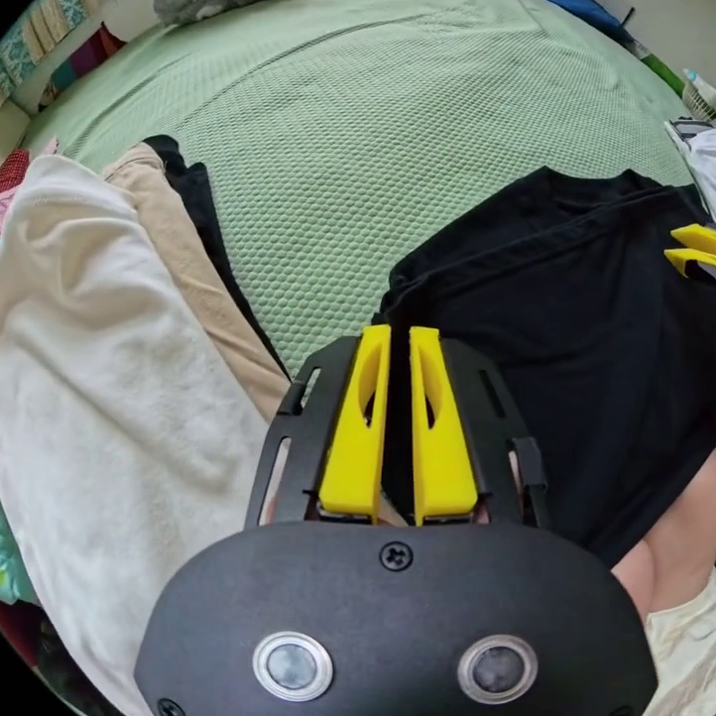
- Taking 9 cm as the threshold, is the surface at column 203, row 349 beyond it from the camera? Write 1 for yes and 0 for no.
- 1
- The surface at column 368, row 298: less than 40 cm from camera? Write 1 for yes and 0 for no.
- 1
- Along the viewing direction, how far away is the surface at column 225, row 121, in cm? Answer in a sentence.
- I'd estimate 26.2 cm.
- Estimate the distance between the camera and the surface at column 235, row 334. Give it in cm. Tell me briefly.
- About 16.9 cm from the camera.
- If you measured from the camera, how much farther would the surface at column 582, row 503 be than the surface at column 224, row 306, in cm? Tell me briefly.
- Estimated 3.1 cm.
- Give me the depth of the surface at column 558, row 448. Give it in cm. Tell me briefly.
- About 21.0 cm.
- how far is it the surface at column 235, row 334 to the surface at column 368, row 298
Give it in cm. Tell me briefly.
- roughly 11.7 cm
